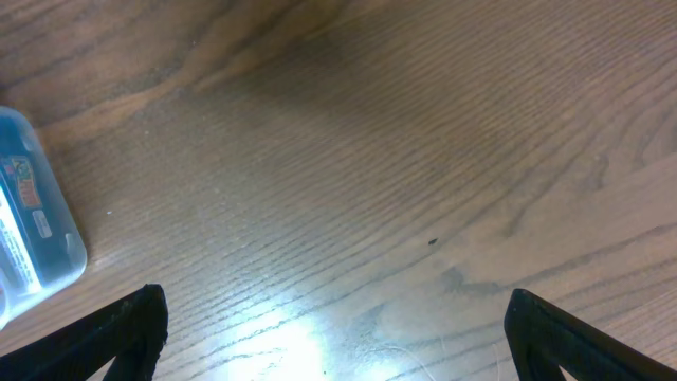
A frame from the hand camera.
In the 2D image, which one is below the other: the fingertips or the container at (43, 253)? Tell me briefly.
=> The fingertips appear below the container at (43, 253) in the 2D image.
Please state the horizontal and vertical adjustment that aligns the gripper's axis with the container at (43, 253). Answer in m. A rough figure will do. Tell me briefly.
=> It's 0.16 m to the left and 0.04 m down.
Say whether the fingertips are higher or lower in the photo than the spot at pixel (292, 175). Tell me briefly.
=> The fingertips are lower in the photo.
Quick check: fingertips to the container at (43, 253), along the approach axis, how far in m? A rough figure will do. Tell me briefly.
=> Roughly 0.08 m.
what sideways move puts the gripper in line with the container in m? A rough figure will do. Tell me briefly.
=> 0.16 m to the left or so.
